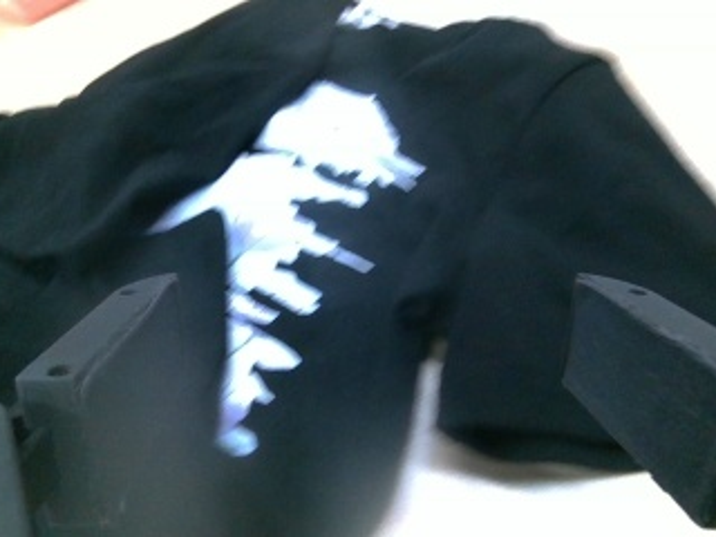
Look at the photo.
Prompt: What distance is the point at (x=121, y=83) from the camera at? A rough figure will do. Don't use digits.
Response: Eleven inches

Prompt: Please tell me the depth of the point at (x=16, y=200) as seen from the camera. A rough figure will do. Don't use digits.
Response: Nine inches

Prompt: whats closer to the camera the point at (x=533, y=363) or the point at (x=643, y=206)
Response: The point at (x=533, y=363)

